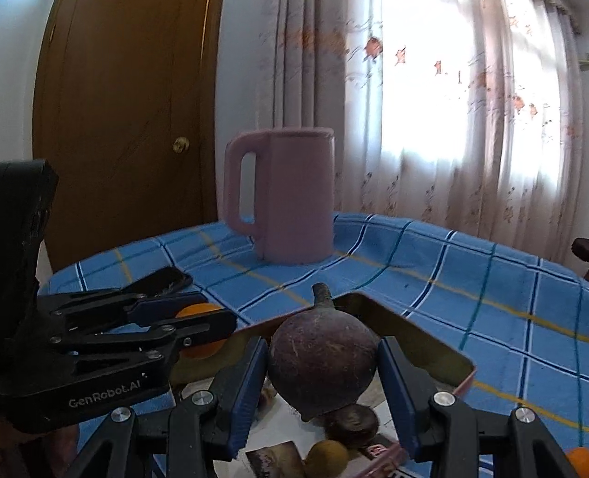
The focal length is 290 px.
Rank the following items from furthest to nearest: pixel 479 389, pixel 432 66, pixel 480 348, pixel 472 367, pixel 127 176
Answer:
pixel 432 66 > pixel 127 176 > pixel 480 348 > pixel 479 389 > pixel 472 367

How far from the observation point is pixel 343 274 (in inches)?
16.29

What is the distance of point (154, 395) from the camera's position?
9.4 cm

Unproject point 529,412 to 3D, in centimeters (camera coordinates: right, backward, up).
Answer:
(6.8, -5.0, -4.9)

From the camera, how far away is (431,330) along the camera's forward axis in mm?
280

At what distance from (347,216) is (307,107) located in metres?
0.600

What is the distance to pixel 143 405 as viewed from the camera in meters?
0.178

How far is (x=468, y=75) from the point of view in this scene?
3.403 ft

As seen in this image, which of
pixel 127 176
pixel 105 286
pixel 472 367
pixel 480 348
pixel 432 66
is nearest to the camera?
pixel 472 367

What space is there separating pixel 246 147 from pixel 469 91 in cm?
126.7

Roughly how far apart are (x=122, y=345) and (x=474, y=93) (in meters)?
1.531

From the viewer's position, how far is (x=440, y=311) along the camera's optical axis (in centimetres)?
31.3

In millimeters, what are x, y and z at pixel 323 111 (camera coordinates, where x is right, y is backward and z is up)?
(100, -1000, 484)

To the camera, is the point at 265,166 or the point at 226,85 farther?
the point at 226,85

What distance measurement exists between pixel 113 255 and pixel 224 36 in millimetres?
949

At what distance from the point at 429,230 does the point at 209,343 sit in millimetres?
401

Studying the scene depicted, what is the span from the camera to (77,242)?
85.7 centimetres

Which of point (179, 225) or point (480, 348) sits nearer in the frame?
point (480, 348)

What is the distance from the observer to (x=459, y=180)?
123.4 cm

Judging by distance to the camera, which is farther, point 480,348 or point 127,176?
point 127,176

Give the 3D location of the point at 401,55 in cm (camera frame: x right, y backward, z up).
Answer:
(42.3, -96.3, 79.4)

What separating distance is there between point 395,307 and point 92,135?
1.094 m

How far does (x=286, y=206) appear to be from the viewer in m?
0.438
